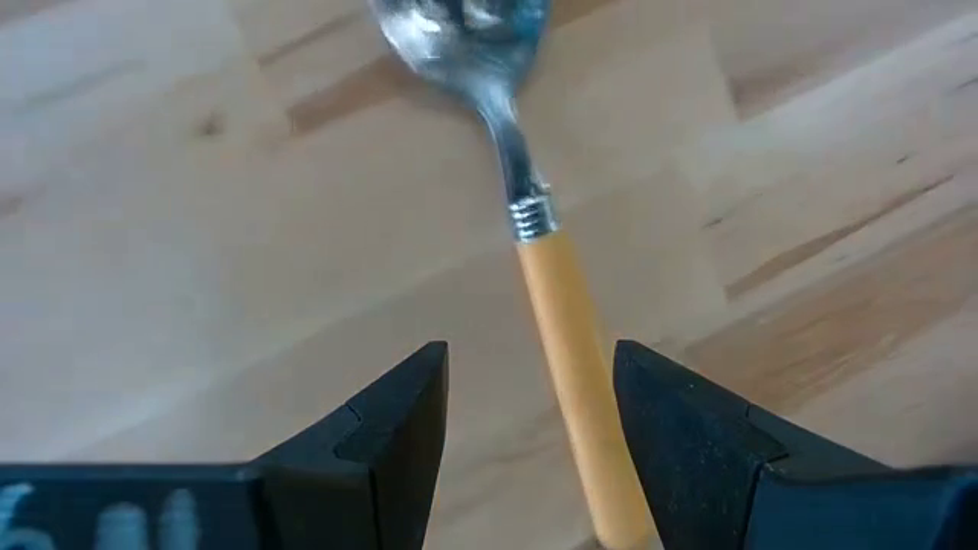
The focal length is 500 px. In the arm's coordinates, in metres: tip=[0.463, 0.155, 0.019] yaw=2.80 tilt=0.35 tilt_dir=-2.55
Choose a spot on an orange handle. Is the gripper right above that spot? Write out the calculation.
Orange handle: at (564, 344)
Going straight down, the gripper lands at: (509, 342)
Offset right in the image ≈ 0.014 m
Offset up in the image ≈ 0.000 m
Image right, in the arm's axes = (cos(yaw), sin(yaw)) = (cos(2.80), sin(2.80)) = (-0.942, 0.335)
Image up, in the arm's axes = (-sin(yaw), cos(yaw)) = (-0.335, -0.942)
Move = offset right × image right + offset up × image up = 0.014 × (-0.942, 0.335) + 0.000 × (-0.335, -0.942) = (-0.013, 0.005) m
New position = tip + move = (0.463, 0.155) + (-0.013, 0.005) = (0.450, 0.160) m
Length of the move = √((-0.013)² + 0.005²) = 0.014 m
Lined up (within 0.02 m)? 0.014 < 0.02, so yes
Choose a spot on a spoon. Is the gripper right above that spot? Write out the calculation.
Spoon: at (521, 207)
Going straight down, the gripper lands at: (509, 342)
Offset right in the image ≈ 0.002 m
Offset up in the image ≈ 0.037 m
Image right, in the arm's axes = (cos(yaw), sin(yaw)) = (cos(2.80), sin(2.80)) = (-0.942, 0.335)
Image up, in the arm's axes = (-sin(yaw), cos(yaw)) = (-0.335, -0.942)
Move = offset right × image right + offset up × image up = 0.002 × (-0.942, 0.335) + 0.037 × (-0.335, -0.942) = (-0.014, -0.034) m
New position = tip + move = (0.463, 0.155) + (-0.014, -0.034) = (0.449, 0.121) m
Length of the move = √((-0.014)² + (-0.034)²) = 0.037 m
Lined up (within 0.02 m)? 0.037 ≥ 0.02, so no
